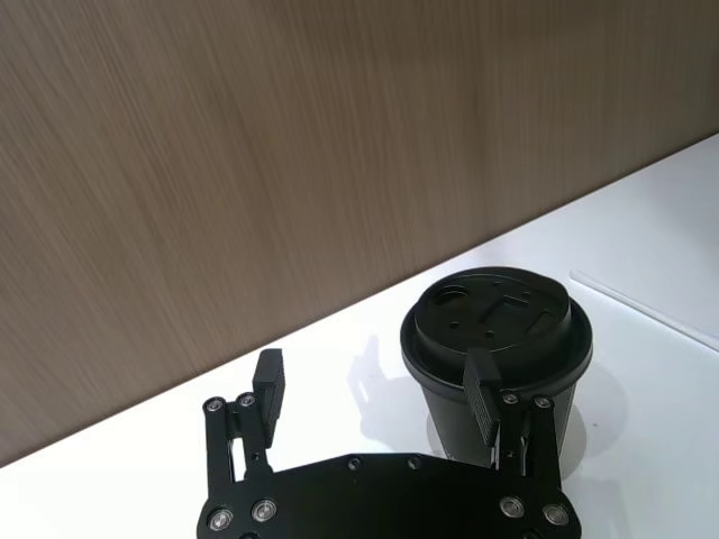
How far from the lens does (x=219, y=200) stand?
1.099 ft

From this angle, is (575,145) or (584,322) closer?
(584,322)

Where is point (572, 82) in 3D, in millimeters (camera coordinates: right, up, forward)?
(215, 190, 439)

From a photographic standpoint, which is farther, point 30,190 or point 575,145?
point 575,145

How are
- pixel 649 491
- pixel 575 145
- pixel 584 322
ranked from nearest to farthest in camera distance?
pixel 584 322, pixel 649 491, pixel 575 145

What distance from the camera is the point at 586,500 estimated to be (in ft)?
0.741

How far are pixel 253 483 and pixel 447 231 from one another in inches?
14.41

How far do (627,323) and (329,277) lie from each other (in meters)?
0.243

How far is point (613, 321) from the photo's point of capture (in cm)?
33.3

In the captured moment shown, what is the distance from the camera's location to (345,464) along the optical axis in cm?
11.7

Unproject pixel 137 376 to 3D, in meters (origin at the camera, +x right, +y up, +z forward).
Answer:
(-0.181, -0.086, 0.360)

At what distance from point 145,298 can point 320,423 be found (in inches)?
6.49

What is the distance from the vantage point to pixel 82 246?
30.5 centimetres

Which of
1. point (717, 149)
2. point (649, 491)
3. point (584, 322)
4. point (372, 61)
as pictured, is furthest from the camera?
point (717, 149)

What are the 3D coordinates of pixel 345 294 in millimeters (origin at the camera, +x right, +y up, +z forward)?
(-12, -22, 420)

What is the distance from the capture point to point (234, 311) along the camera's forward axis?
1.234 feet

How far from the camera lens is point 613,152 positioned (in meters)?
0.513

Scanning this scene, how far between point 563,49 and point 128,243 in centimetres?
42.1

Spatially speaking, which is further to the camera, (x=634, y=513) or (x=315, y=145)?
(x=315, y=145)

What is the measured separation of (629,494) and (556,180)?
351 millimetres

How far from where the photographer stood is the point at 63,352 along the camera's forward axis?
1.070 ft

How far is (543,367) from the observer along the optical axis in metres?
0.182

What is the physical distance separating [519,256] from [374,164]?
0.171 meters
